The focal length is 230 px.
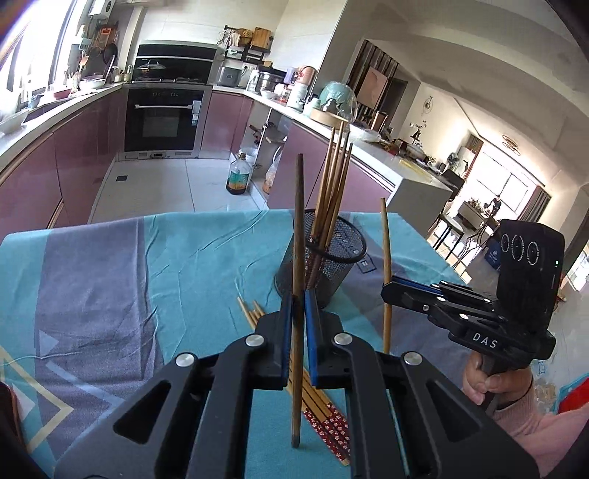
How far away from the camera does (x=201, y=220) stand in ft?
1.063

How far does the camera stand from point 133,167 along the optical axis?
5.345ft

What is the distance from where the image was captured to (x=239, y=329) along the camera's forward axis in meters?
0.224

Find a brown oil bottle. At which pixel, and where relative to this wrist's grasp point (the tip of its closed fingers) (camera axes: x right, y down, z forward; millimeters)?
(239, 175), offset (-450, -529, 1572)

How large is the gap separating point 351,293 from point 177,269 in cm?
24.3

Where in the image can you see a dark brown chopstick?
(299, 228)

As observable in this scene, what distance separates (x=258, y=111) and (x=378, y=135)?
1.175 meters

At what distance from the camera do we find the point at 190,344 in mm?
190

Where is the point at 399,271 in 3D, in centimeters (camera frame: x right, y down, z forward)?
(19.9, 6.4, 40.2)

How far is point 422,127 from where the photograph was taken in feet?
12.686

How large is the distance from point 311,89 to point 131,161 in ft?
5.880

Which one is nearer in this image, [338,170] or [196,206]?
[338,170]

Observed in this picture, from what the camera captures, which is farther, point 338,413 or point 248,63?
point 248,63

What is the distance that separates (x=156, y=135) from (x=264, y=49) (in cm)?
157.1

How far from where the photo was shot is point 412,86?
323.1cm

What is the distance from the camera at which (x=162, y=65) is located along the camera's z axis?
1.392 metres

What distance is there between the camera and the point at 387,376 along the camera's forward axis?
0.210ft

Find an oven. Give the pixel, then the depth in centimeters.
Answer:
[164,120], 164.3 centimeters

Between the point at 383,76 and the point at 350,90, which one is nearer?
the point at 350,90

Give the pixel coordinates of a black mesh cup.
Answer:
(322, 262)

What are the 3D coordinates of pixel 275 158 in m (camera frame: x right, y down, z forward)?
(-0.169, -0.629, 1.713)
